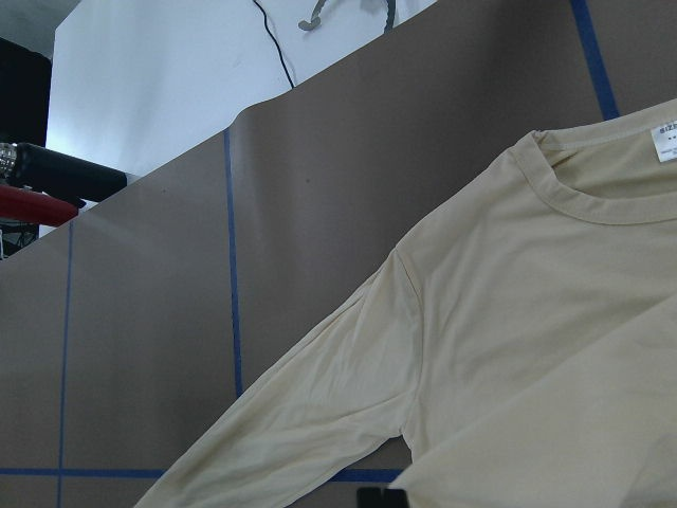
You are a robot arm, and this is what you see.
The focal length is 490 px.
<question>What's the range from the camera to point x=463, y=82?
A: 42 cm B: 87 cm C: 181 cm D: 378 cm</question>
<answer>A</answer>
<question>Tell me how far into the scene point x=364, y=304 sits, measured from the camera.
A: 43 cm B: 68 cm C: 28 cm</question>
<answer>A</answer>
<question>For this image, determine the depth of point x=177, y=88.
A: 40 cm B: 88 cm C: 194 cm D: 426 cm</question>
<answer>B</answer>
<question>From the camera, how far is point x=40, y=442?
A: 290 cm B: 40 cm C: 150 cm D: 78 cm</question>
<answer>D</answer>
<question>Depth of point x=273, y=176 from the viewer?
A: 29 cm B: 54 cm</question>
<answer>B</answer>
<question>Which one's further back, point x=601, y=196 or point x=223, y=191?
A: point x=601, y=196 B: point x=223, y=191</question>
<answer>B</answer>
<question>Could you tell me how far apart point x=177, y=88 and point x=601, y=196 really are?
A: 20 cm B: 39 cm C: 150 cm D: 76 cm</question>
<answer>D</answer>
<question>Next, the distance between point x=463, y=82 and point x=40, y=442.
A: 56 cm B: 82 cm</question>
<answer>B</answer>
